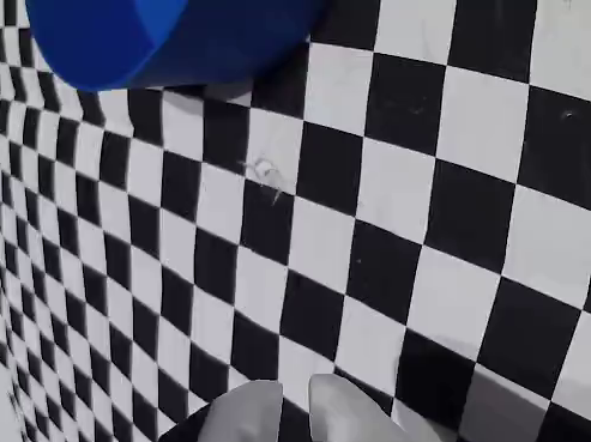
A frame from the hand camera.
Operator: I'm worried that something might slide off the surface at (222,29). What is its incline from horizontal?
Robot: 88 degrees
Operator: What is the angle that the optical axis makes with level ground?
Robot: 44 degrees
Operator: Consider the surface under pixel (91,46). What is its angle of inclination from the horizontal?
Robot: 88 degrees
